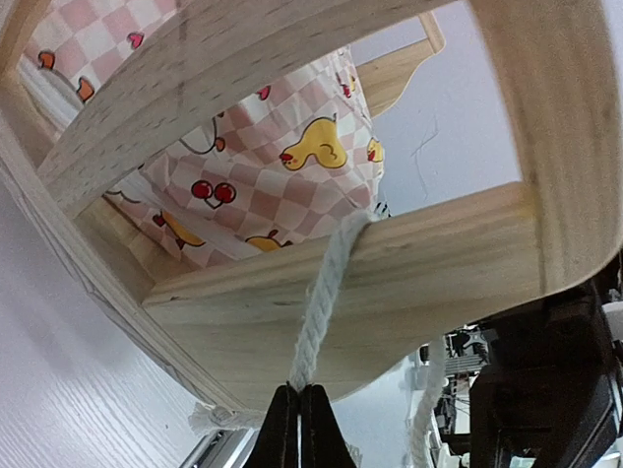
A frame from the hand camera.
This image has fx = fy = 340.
Which object, pixel (267, 112) or pixel (75, 104), has more distance to the camera? pixel (267, 112)
depth of the rail at (351, 285)
Report lengths in centimeters. A rough figure will do. Number only. 9
